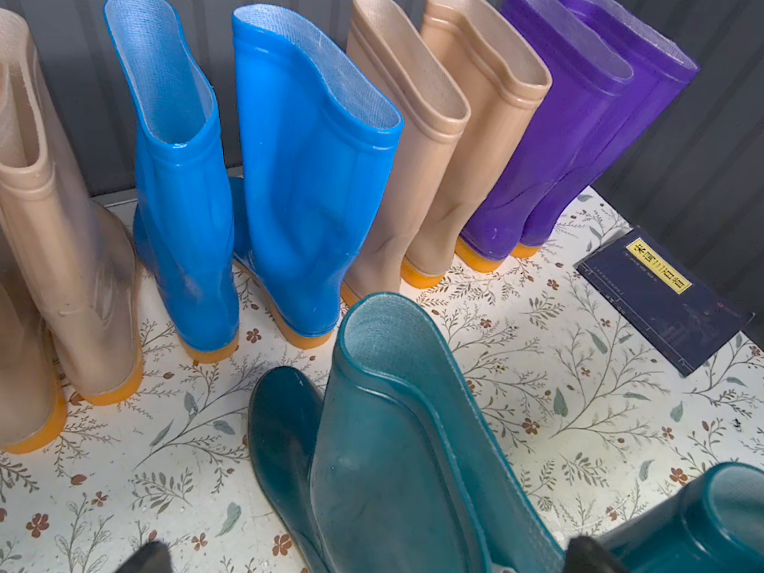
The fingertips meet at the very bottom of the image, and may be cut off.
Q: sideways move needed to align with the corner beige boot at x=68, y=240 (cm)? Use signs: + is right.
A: -17.2
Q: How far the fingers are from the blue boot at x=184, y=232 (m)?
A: 0.257
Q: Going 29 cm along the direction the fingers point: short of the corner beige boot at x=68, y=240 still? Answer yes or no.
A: No.
